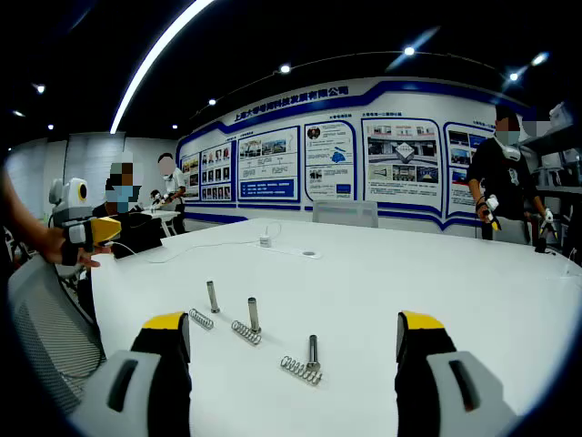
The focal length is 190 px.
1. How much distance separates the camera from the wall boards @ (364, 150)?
around 203 centimeters
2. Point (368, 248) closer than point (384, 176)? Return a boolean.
true
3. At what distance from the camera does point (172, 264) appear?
around 48 centimeters
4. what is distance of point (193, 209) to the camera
around 395 centimeters
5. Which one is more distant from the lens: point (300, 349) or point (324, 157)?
point (324, 157)
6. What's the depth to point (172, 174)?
around 228 centimeters
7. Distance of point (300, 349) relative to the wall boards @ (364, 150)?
around 224 centimeters
